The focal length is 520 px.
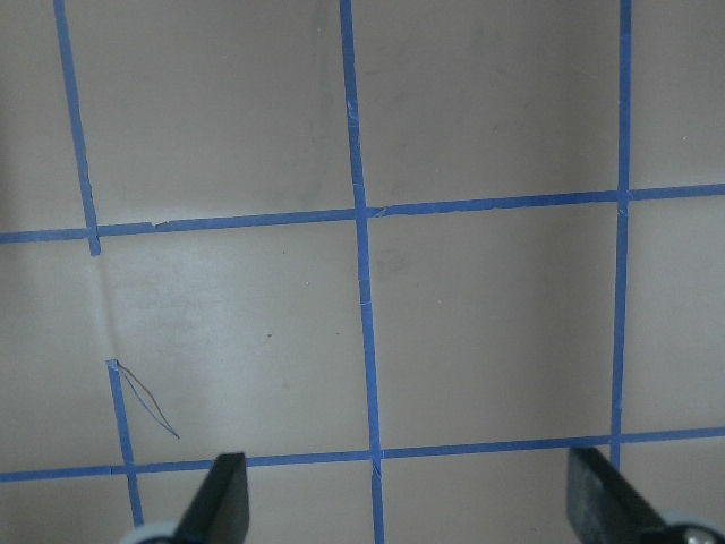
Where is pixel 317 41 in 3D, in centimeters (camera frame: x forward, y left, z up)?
(44.9, 4.4, 19.5)

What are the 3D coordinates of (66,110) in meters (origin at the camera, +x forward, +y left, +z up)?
(0.459, 0.267, 0.139)

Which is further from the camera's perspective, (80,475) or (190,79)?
(80,475)

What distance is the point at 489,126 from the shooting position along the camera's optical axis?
464 millimetres

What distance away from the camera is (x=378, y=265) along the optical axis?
48.7 centimetres

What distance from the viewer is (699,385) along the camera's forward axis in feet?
1.682

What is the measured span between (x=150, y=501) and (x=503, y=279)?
0.418 m

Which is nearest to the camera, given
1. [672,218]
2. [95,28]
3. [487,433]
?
[95,28]

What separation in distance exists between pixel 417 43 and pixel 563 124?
0.147 m

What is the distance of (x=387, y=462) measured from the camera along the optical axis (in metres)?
0.526

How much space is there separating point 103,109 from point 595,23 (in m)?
0.433

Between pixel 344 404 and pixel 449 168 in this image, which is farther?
pixel 344 404

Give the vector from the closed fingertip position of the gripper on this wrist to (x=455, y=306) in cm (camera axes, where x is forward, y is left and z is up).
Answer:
(33.6, -7.1, 2.4)

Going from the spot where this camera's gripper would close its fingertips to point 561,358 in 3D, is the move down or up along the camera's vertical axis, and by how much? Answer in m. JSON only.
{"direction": "down", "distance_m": 0.027}

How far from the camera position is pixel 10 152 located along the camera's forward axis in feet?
1.528

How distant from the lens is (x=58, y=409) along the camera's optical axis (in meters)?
0.512

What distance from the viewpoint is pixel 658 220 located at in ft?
1.578

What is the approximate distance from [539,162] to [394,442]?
0.302 meters

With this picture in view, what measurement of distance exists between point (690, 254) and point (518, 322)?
0.561 feet

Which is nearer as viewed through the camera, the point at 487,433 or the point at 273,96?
the point at 273,96

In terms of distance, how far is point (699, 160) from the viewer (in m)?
0.471

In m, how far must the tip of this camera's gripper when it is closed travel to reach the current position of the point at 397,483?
0.403

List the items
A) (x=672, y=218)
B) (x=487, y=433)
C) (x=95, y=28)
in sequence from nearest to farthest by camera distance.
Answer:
(x=95, y=28), (x=672, y=218), (x=487, y=433)

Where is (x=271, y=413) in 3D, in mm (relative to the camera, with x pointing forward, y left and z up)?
(515, 96, -142)

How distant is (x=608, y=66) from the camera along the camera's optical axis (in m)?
0.455

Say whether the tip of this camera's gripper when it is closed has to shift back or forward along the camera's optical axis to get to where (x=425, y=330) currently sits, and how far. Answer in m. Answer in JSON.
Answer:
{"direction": "forward", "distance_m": 0.340}

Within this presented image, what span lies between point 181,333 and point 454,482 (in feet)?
1.012
